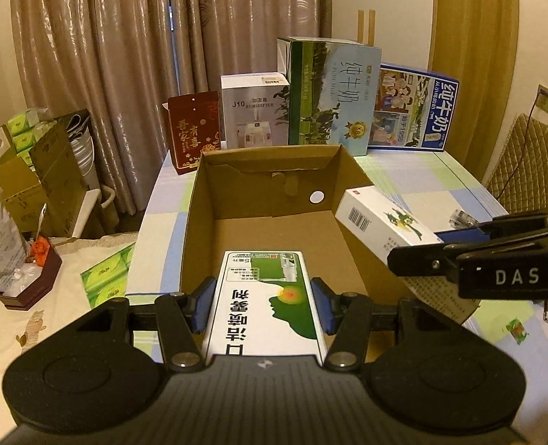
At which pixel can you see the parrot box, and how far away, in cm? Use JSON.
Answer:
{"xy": [383, 223], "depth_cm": 17.2}

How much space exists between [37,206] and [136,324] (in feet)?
3.33

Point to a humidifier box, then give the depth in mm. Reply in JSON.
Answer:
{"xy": [254, 111], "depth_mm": 504}

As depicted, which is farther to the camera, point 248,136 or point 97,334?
point 248,136

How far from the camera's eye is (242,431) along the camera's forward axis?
3.9 cm

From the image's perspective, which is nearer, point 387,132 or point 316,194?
point 316,194

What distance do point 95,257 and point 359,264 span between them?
2.494ft

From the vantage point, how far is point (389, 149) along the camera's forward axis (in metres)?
0.66

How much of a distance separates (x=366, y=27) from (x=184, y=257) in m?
1.10

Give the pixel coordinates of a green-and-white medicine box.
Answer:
(264, 298)

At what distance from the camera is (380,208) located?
0.604ft

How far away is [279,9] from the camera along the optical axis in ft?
3.54

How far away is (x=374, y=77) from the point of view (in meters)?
0.49

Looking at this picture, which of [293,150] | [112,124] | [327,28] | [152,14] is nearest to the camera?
[293,150]

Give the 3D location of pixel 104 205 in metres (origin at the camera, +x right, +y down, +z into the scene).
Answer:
(-0.929, -0.088, 1.264)

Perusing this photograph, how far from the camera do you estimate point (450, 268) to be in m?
0.12

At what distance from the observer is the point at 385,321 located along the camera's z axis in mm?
87

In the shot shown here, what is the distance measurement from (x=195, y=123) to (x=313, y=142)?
0.26m

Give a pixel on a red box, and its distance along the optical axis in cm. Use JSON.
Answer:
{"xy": [194, 132], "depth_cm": 51.6}

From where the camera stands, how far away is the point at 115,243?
0.74 m

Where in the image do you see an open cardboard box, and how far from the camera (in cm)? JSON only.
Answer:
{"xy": [271, 219], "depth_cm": 45.2}

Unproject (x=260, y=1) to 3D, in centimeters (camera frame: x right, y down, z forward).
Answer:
(-5.4, -108.7, 99.3)

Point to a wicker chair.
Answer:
(523, 161)
